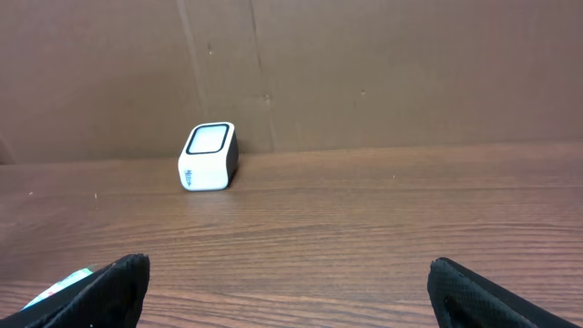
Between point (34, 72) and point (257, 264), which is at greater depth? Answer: Point (34, 72) is further.
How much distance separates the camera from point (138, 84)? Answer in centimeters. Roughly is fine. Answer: The camera is 65 cm from point (138, 84).
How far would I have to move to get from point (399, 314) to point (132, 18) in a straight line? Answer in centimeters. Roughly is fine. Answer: Roughly 68 cm in a straight line.
